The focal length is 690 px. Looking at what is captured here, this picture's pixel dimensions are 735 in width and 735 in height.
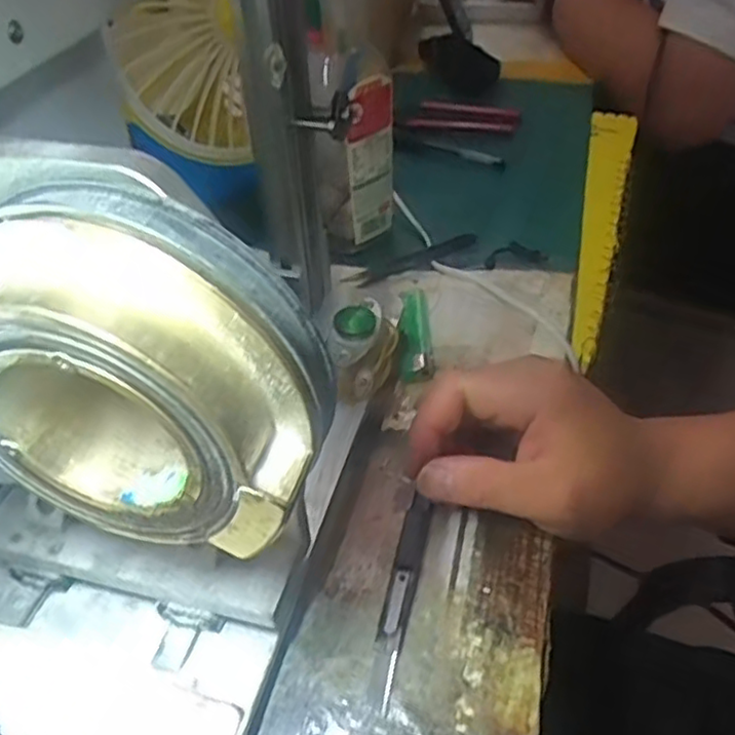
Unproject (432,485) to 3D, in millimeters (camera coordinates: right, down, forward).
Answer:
(29, 52, 308)

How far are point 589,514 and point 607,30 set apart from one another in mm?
593

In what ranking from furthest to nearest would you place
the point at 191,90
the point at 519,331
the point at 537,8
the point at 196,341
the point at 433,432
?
the point at 537,8, the point at 191,90, the point at 519,331, the point at 433,432, the point at 196,341

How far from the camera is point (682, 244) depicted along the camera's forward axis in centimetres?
93.3

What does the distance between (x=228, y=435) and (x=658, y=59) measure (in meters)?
0.67

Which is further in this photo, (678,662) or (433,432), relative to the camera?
(678,662)

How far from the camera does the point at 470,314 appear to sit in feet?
1.45

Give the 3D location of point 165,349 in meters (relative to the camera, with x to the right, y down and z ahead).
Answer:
(-0.050, -0.004, 0.170)

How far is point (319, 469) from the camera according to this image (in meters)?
0.34

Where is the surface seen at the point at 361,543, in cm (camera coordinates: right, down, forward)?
(-0.3, 8.6, 33.8)

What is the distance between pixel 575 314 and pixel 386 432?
14.7 centimetres

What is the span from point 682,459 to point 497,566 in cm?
9.8

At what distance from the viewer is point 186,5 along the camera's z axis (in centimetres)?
44.4

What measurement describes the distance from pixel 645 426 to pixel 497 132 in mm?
383

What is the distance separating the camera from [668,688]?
19.50 inches

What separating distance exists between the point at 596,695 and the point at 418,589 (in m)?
0.28

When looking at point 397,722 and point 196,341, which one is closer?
point 196,341

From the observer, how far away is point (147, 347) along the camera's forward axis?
168mm

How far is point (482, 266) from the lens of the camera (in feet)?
1.56

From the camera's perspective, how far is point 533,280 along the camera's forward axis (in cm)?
45.7

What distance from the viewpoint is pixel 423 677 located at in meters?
0.29

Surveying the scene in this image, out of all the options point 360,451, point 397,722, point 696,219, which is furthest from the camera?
point 696,219

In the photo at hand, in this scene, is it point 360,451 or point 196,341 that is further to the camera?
point 360,451
